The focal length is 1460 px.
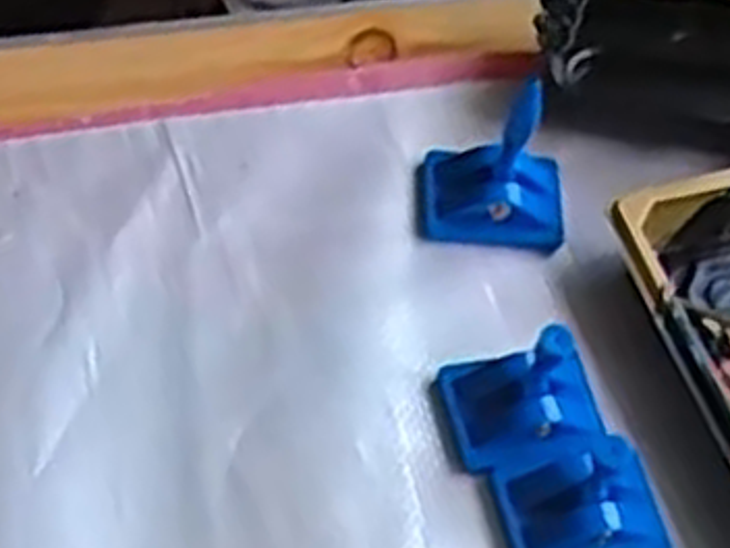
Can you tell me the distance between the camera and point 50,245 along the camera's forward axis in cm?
44.8

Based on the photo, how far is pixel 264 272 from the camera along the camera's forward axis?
453 mm

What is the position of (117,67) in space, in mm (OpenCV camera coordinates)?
(-85, -71, 496)

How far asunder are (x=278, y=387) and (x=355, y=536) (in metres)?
0.051

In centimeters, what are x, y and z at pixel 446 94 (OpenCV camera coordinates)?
(2.8, -6.2, 50.6)

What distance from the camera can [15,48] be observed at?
1.634 feet

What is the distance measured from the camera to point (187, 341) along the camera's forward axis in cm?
43.6

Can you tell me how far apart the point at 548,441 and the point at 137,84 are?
0.609 feet

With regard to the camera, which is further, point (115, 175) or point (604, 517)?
point (115, 175)

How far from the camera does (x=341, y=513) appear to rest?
0.413 meters

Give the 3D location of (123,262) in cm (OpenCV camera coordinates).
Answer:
(-7.5, -0.4, 44.9)

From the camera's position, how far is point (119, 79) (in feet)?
1.617

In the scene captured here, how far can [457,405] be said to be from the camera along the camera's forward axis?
0.433 meters

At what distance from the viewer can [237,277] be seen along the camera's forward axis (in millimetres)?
450

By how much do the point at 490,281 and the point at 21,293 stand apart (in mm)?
147

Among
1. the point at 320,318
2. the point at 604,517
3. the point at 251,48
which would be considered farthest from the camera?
the point at 251,48

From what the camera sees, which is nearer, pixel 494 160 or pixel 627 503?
pixel 627 503

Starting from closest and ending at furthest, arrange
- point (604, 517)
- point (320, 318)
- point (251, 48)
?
1. point (604, 517)
2. point (320, 318)
3. point (251, 48)

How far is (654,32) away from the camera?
0.521 metres

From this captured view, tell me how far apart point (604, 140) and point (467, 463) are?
0.462 feet

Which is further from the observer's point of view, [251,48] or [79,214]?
[251,48]

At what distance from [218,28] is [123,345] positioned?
0.454ft
